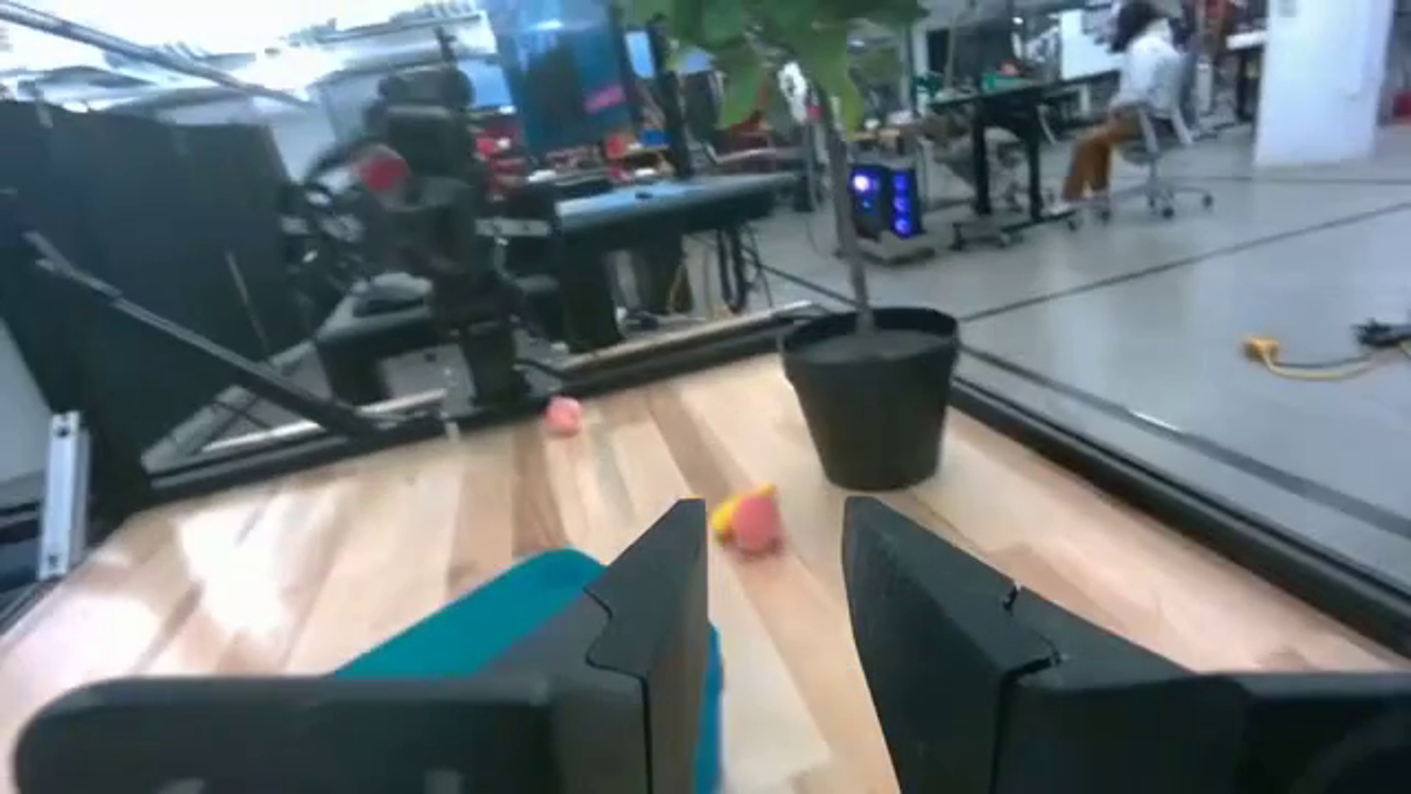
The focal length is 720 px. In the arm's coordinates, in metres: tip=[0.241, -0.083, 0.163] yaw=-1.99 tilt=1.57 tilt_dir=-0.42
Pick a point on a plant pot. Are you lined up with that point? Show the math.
Plant pot: pixel (869, 378)
Going straight down, the gripper lands: below the picture
Offset right in the picture ~ 0.076 m
Offset up in the picture ~ 0.323 m
Picture right, in the arm's axes = (cos(yaw), sin(yaw)) = (cos(-1.99), sin(-1.99)) = (-0.407, -0.913)
Picture up, in the arm's axes = (-sin(yaw), cos(yaw)) = (0.913, -0.407)
Move = offset right * picture right + offset up * picture up = 0.076 * (-0.407, -0.913) + 0.323 * (0.913, -0.407) = (0.264, -0.201) m
Goal = tip + move = (0.241, -0.083) + (0.264, -0.201) = (0.505, -0.284) m
Distance to move = sqrt(0.264**2 + (-0.201)**2) = 0.332 m
Lined up (within 0.02 m)? 0.332 >= 0.02, so no
